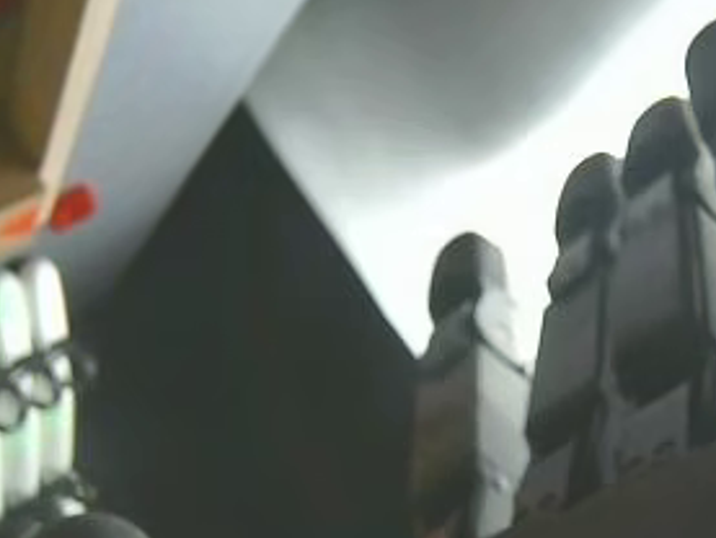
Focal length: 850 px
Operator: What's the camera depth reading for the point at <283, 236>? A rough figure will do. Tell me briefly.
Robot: 81 centimeters.
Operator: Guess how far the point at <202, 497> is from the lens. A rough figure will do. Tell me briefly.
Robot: Depth: 88 centimeters.
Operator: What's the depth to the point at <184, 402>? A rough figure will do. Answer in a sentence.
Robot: The camera is 89 centimeters from the point at <184, 402>.
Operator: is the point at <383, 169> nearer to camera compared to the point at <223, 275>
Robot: yes
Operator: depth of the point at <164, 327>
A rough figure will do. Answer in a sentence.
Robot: Its depth is about 89 centimeters.
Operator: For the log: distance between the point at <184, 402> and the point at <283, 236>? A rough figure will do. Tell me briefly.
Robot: 21 centimeters or so.
